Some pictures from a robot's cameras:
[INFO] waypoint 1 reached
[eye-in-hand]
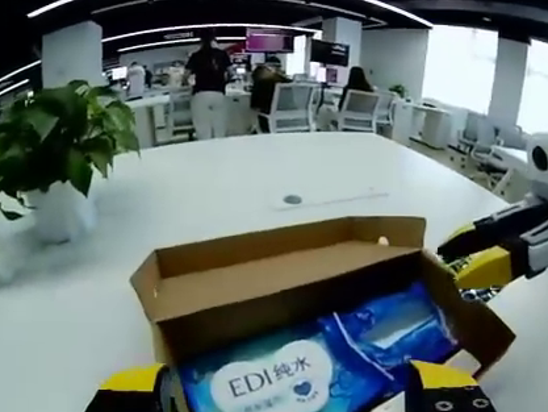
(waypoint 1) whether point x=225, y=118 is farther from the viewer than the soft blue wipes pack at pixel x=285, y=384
yes
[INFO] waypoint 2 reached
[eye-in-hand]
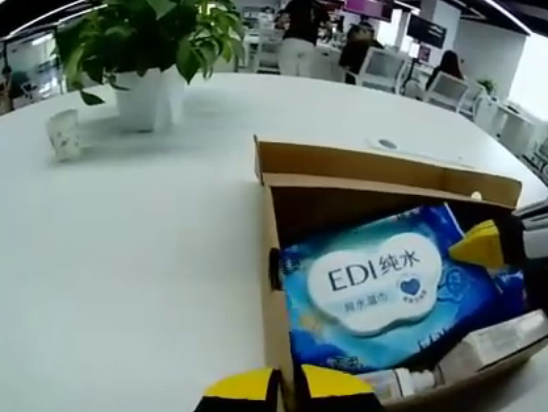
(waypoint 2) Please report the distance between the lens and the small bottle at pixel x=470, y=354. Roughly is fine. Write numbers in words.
thirteen centimetres
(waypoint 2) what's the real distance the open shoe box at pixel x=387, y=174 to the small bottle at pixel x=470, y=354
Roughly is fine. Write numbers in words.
twenty-eight centimetres
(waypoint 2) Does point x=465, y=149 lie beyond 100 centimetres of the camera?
no
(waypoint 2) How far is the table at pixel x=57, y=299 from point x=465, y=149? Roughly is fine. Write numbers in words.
ninety centimetres
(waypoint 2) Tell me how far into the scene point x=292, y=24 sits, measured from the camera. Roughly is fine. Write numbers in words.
two hundred thirty-one centimetres
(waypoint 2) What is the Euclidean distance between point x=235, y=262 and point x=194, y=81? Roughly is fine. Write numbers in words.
seventy-nine centimetres
